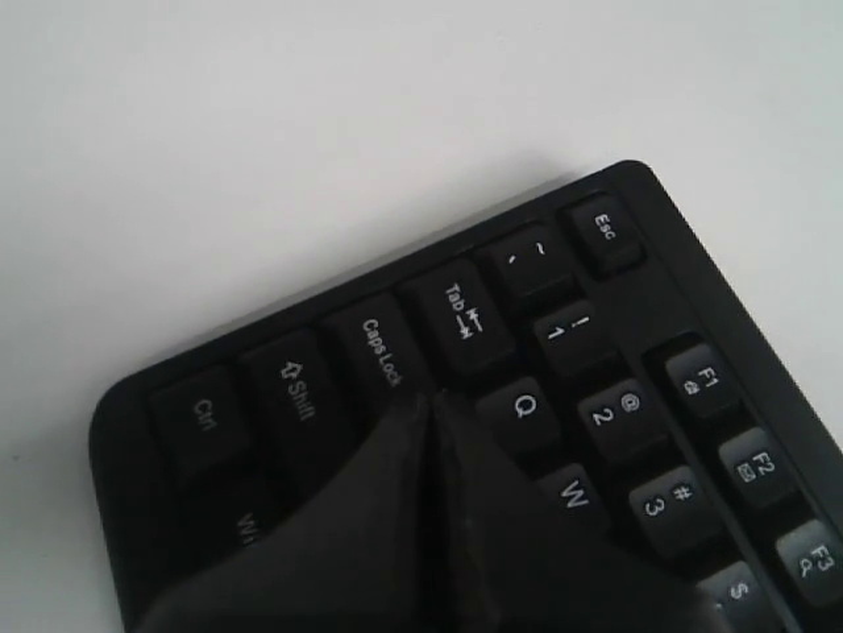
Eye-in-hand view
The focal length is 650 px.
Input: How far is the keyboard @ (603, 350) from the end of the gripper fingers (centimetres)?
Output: Estimated at 4.5 centimeters.
